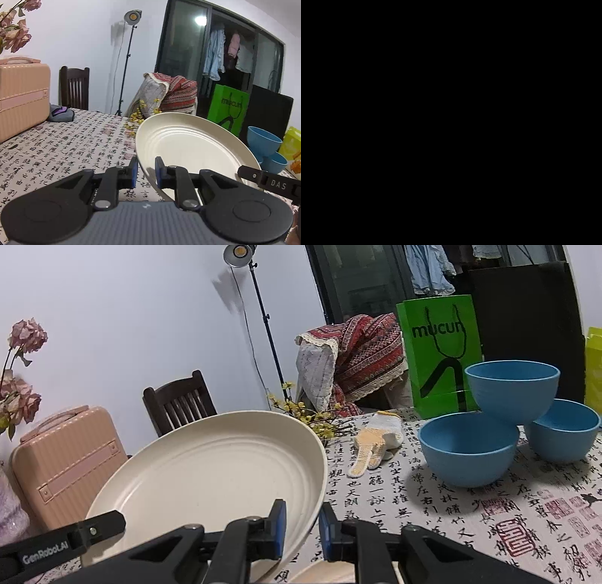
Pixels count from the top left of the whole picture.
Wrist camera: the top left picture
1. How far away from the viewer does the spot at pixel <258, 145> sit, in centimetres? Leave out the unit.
40.5
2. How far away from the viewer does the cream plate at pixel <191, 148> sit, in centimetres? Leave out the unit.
22.0
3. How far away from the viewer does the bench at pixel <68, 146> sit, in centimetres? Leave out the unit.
40.8
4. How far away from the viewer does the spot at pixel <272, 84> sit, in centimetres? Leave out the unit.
204.9
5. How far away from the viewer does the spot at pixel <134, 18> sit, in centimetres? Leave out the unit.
144.1
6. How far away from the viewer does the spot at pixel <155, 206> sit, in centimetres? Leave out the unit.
5.8
